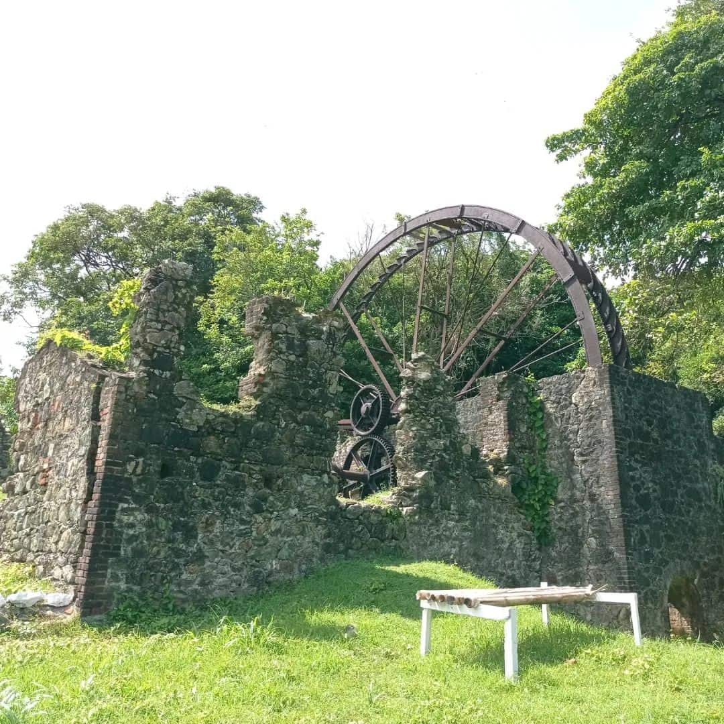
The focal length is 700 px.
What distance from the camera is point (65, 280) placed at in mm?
26875

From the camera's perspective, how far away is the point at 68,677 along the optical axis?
4.73m

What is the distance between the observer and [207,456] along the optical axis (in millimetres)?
7465

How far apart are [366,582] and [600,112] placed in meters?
11.6

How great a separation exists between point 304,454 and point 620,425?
4.96 meters

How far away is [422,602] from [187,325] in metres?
3.88

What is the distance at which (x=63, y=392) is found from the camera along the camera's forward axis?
7.80m

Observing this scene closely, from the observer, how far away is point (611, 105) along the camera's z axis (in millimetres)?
14398

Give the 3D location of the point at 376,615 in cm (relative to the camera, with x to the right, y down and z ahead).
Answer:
(13, 235, 651)

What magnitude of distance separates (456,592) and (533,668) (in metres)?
0.76

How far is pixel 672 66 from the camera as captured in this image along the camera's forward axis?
1394cm

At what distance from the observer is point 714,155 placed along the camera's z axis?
486 inches

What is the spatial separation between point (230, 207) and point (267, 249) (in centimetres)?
719

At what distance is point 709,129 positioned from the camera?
13758 mm

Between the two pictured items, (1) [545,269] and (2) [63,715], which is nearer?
(2) [63,715]

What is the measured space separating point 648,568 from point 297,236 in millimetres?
17851

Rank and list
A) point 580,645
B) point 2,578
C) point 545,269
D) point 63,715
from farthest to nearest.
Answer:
point 545,269 → point 2,578 → point 580,645 → point 63,715

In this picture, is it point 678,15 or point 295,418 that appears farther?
point 678,15

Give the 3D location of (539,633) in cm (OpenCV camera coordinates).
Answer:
(159, 244, 631)

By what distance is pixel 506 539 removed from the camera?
1038 cm

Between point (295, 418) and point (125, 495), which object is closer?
point (125, 495)

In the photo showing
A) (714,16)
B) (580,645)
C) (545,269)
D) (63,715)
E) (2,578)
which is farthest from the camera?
(545,269)

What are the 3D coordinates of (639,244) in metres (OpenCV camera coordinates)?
(5.52, -2.34, 13.97)
